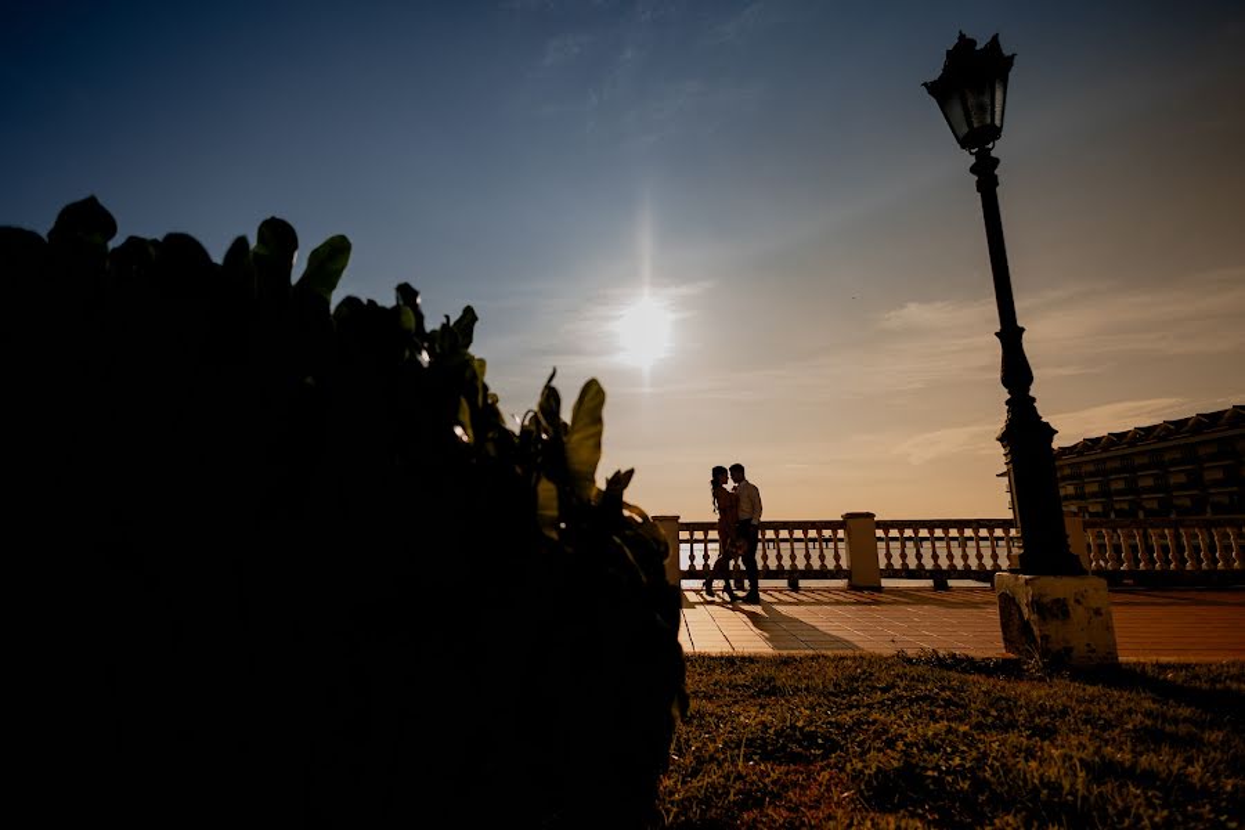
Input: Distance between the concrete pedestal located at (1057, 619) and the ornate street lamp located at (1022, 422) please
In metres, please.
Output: approx. 1.28 m
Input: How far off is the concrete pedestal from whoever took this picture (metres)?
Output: approx. 4.48 m
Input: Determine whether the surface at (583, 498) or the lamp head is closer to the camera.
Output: the surface at (583, 498)
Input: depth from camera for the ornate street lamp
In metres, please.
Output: approx. 4.74 m
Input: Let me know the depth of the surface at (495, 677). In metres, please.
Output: approx. 1.86 m
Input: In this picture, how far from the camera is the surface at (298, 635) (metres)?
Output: approx. 1.77 m
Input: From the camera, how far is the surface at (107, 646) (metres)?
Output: approx. 1.71 m
